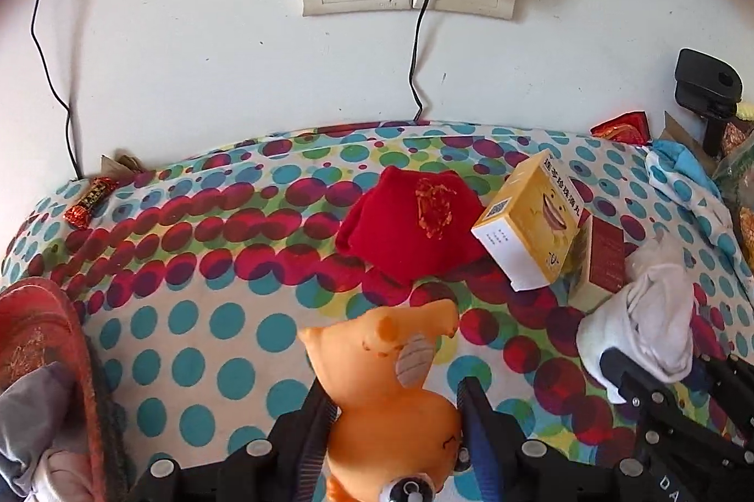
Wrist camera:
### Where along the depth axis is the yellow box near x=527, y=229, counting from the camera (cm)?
around 17.0 cm

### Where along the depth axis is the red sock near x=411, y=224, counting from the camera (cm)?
around 17.3 cm

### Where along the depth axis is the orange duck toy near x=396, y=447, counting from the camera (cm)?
around 8.9 cm

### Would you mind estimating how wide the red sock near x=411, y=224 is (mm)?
around 71 mm

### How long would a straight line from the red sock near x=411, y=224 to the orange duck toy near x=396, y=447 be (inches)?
around 4.6 in

